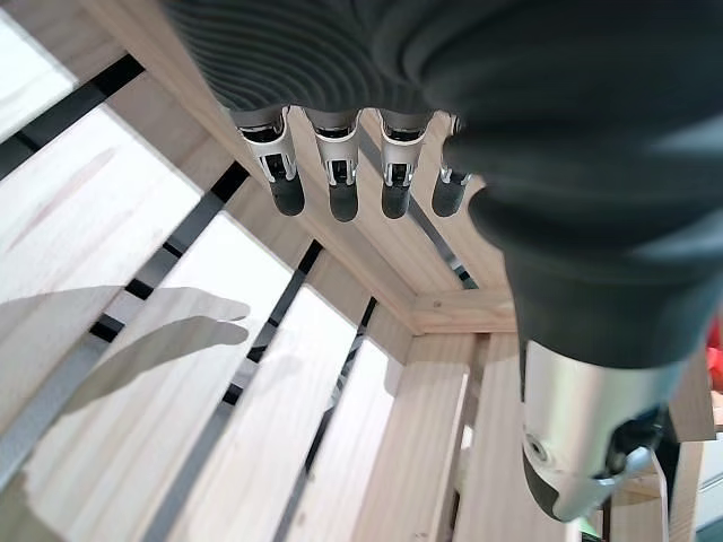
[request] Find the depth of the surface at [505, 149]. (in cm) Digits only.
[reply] 6.1
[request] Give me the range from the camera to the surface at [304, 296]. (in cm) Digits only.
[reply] 32.3
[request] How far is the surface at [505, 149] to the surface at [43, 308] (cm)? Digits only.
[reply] 23.2
